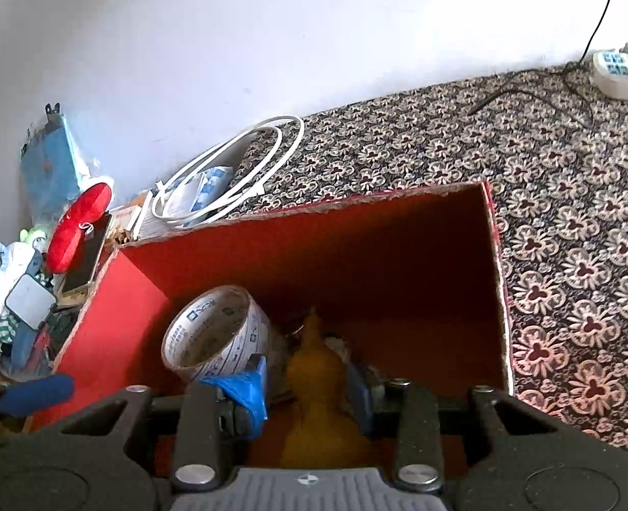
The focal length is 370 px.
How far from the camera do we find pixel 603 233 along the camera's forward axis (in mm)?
258

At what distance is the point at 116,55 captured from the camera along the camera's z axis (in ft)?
1.837

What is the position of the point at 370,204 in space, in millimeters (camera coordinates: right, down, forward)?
(32, -29, 210)

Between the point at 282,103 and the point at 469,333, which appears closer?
the point at 469,333

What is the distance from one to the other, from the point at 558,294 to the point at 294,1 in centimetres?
51.2

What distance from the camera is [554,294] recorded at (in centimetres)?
25.1

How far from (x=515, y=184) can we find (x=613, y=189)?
0.346 ft

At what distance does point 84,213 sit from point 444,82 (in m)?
0.668

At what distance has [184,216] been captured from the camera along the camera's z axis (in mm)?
522

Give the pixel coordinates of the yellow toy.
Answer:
(315, 397)

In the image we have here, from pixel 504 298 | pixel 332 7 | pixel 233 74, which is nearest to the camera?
pixel 504 298

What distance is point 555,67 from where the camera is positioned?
1.450ft

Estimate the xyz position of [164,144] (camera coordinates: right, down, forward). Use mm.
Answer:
(-301, -228, 705)

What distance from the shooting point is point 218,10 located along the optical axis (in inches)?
19.35

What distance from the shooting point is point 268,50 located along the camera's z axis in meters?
0.540

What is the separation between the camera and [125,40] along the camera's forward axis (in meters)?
0.535

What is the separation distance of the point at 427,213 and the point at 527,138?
270 millimetres

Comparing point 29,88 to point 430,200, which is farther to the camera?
point 29,88
